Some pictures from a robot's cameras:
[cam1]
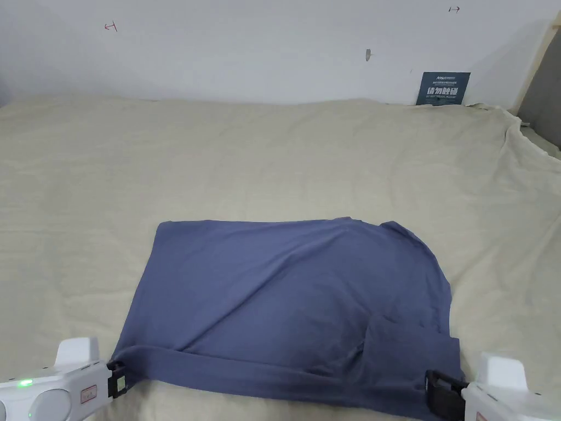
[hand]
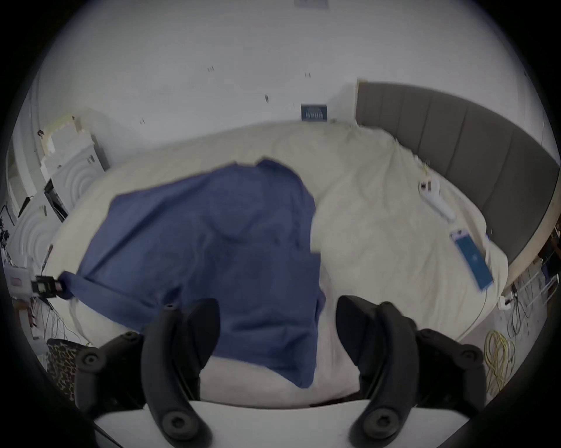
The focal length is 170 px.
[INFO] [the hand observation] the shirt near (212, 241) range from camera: 259 millimeters
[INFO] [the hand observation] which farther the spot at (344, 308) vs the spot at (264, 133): the spot at (264, 133)
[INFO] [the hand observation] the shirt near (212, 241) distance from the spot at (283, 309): 159 millimeters
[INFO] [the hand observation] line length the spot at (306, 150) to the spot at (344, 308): 499 millimeters
